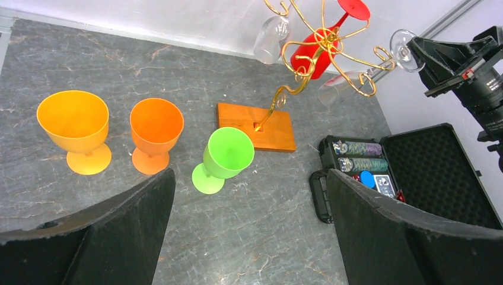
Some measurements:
To bring the orange cup seen at (156, 119) to the horizontal middle of the image, push it to the right.
To reach the yellow cup seen at (72, 111), the orange cup seen at (156, 119) would have to move horizontally in the image, toward the left.
The gripper backs away from the green cup seen at (229, 151) by moving to the right.
